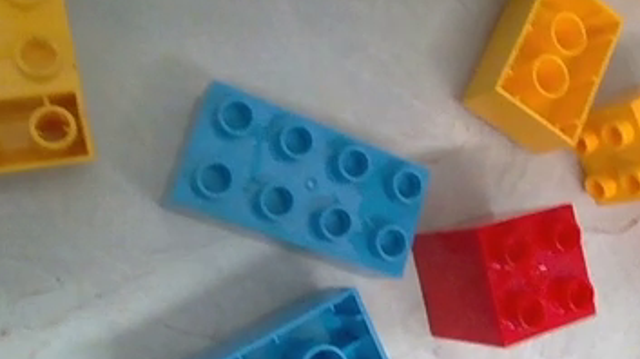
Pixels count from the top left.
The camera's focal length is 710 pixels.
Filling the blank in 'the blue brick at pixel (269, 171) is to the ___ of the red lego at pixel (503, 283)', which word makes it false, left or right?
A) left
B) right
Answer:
B) right
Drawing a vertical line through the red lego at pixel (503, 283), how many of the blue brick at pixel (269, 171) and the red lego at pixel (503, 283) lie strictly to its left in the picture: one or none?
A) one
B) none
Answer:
A) one
